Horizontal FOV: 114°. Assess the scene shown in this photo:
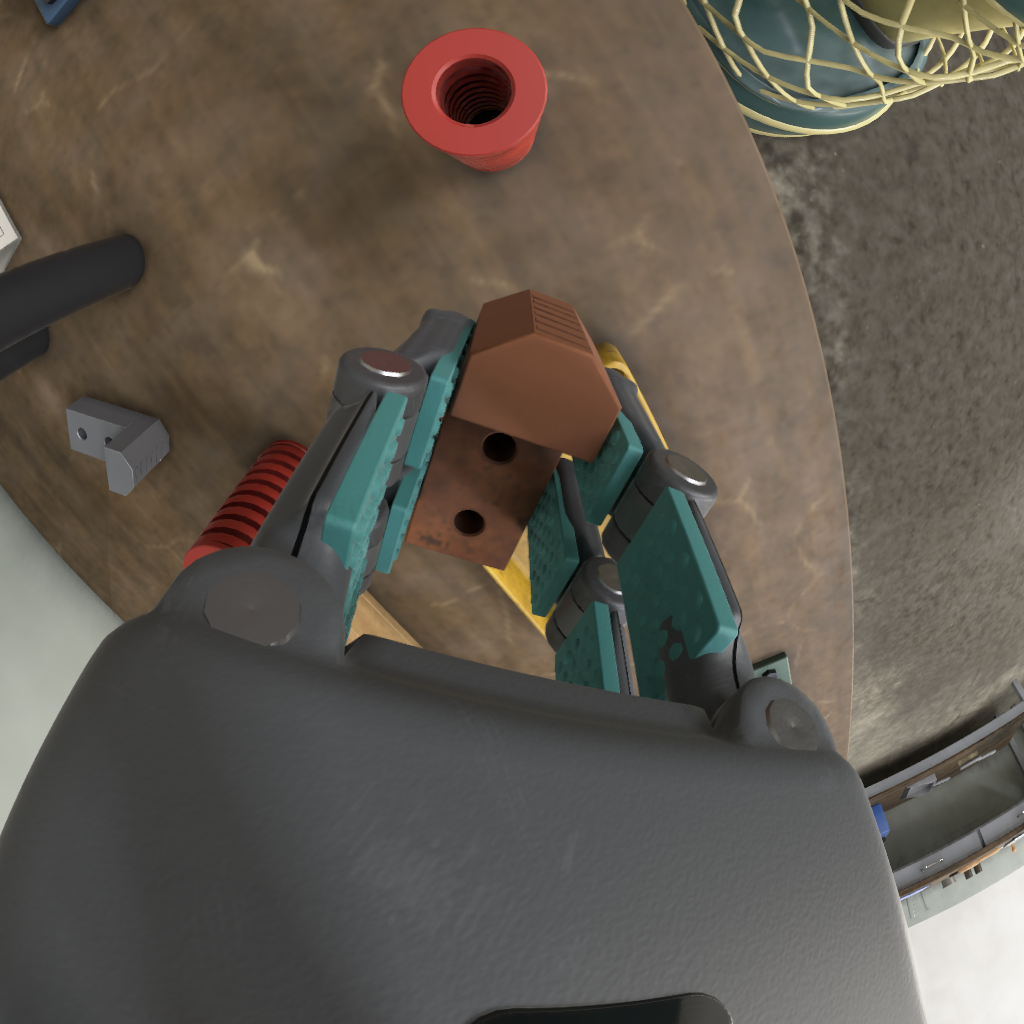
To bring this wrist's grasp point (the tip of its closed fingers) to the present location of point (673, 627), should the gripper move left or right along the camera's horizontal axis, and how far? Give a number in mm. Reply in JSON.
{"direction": "right", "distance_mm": 26}

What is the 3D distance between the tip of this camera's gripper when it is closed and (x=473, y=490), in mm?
17

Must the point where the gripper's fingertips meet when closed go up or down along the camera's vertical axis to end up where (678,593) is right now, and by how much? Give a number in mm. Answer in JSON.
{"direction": "down", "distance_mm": 27}

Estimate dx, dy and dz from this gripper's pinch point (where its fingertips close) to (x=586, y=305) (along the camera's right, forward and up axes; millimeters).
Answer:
(39, 109, 86)

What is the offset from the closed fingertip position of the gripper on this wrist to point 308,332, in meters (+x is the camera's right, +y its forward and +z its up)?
(-0.104, 0.116, 0.079)

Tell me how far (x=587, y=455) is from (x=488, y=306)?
49 millimetres

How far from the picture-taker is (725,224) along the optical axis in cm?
20.9

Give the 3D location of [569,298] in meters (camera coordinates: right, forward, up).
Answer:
(0.028, 0.236, 0.104)

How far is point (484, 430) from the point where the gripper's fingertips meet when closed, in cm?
0.7

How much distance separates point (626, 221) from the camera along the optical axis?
21.2 cm

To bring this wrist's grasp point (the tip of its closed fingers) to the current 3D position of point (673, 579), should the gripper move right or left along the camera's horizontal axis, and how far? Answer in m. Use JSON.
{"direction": "right", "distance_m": 0.027}

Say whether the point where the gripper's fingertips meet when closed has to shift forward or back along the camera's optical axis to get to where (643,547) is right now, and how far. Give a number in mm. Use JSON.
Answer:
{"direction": "back", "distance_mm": 39}

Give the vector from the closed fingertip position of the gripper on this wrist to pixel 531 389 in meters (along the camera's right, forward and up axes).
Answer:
(0.007, -0.031, 0.009)

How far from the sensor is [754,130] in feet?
2.35

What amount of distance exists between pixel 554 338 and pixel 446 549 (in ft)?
0.26

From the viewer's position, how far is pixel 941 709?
2.06 metres

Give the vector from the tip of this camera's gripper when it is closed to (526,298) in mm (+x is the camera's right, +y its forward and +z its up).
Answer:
(6, -11, 37)

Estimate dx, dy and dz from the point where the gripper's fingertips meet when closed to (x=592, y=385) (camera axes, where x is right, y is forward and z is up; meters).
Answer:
(0.018, -0.032, 0.009)

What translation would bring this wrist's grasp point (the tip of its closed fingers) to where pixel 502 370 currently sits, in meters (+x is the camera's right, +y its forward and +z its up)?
(0.001, -0.033, 0.012)
